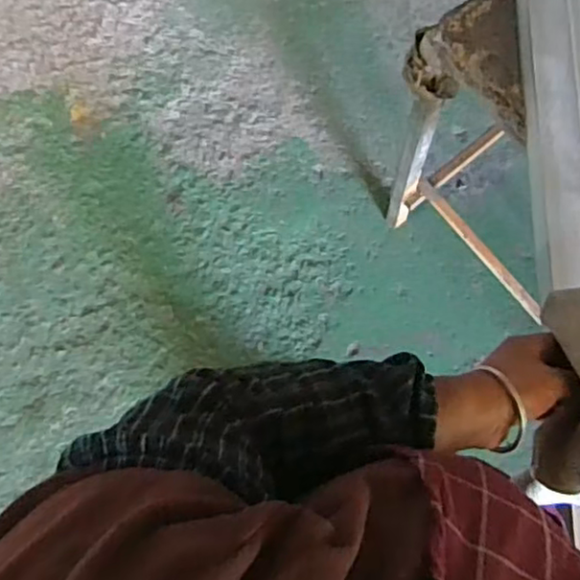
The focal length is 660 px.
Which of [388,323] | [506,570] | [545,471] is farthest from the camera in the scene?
[388,323]

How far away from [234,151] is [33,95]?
1.615ft

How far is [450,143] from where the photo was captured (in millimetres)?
1493

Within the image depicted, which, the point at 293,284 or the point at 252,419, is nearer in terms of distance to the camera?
the point at 252,419

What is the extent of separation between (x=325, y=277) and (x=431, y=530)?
115.8cm

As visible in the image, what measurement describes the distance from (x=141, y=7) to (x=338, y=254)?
0.799 meters

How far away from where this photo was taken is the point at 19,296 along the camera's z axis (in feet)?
4.762

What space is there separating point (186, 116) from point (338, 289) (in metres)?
0.547

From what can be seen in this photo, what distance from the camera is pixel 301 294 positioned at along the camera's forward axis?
142.9 centimetres

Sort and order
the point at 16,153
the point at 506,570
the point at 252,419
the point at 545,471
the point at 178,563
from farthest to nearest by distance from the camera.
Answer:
the point at 16,153
the point at 545,471
the point at 252,419
the point at 506,570
the point at 178,563

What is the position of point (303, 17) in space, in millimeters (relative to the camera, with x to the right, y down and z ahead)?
(37, -674, 1593)

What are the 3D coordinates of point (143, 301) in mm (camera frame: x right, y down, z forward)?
(-308, 22, 1436)

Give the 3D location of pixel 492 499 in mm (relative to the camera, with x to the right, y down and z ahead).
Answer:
(99, 102, 316)

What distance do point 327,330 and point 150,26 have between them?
0.866 metres

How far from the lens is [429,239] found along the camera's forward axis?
55.83 inches

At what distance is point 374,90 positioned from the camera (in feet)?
4.966

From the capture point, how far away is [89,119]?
5.070 feet

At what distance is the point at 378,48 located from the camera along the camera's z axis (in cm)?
154.5

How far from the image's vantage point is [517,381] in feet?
1.539

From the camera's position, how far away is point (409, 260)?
55.52 inches

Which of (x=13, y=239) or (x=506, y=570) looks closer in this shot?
(x=506, y=570)

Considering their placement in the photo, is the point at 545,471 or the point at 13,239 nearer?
the point at 545,471

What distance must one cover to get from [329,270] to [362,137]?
1.068ft
